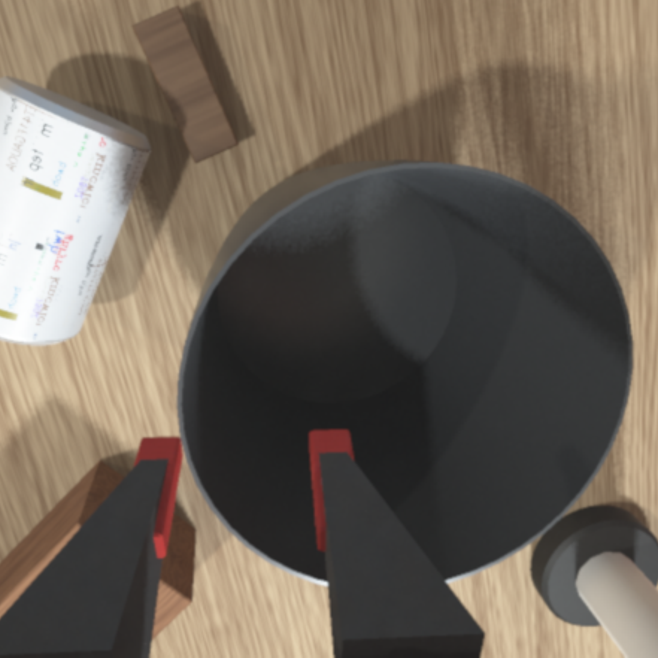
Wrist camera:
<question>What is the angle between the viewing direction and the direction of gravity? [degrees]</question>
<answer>22</answer>
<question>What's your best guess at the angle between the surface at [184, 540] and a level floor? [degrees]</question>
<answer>90</answer>
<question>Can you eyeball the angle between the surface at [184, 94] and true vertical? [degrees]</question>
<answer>90</answer>
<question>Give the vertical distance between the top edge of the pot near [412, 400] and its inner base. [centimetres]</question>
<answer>14.7</answer>
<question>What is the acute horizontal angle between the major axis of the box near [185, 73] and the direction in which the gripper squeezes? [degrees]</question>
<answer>69</answer>
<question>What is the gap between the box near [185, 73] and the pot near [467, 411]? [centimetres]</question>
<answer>2.8</answer>
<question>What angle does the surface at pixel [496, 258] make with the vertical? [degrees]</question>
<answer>6</answer>
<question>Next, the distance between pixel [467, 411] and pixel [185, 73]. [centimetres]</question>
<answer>22.8</answer>
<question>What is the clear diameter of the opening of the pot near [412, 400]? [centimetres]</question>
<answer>16.8</answer>
